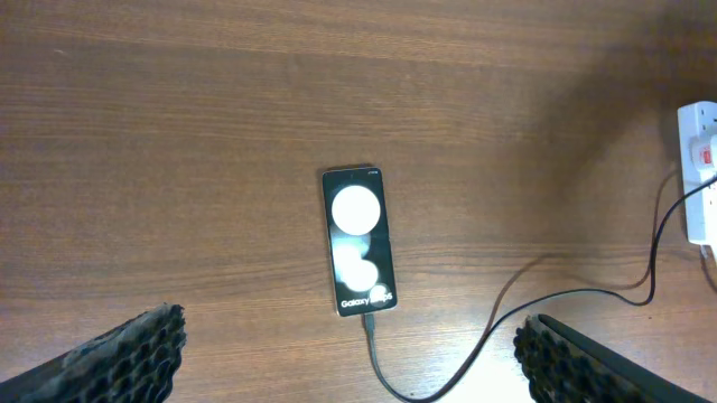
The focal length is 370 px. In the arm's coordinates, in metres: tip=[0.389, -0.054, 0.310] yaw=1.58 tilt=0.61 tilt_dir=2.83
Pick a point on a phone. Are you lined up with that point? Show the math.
Phone: pixel (354, 202)
Spot straight below the gripper: (296, 264)
Gap right in the image ≈ 0.064 m
Gap up in the image ≈ 0.071 m
Image right, in the arm's axes = (cos(yaw), sin(yaw)) = (cos(1.58), sin(1.58)) = (-0.009, 1.000)
Image up, in the arm's axes = (-sin(yaw), cos(yaw)) = (-1.000, -0.009)
Move = gap right * image right + gap up * image up = 0.064 * (-0.009, 1.000) + 0.071 * (-1.000, -0.009) = (-0.072, 0.063) m
Goal = tip + move = (0.389, -0.054) + (-0.072, 0.063) = (0.317, 0.009) m
Distance to move = sqrt((-0.072)^2 + 0.063^2) = 0.096 m
Lined up (within 0.02 m)? 0.096 >= 0.02, so no
